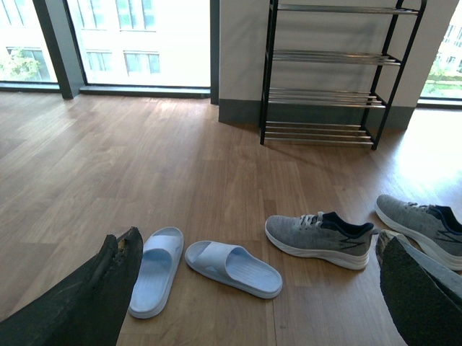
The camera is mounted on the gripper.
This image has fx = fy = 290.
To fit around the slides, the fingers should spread 9.2 centimeters.
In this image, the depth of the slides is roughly 66.1 centimeters.
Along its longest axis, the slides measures 24.1 centimeters.
